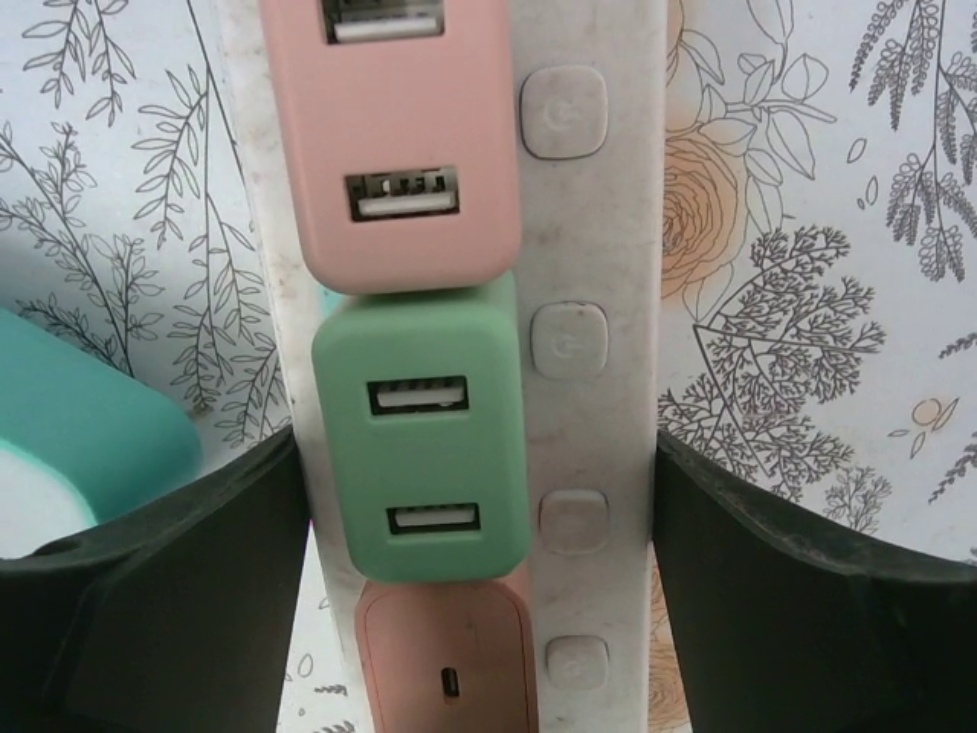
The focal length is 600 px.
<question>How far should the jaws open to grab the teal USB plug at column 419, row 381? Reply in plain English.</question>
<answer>I'd put it at 29 mm.</answer>
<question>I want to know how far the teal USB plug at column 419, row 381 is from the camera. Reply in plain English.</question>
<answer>About 91 mm from the camera.</answer>
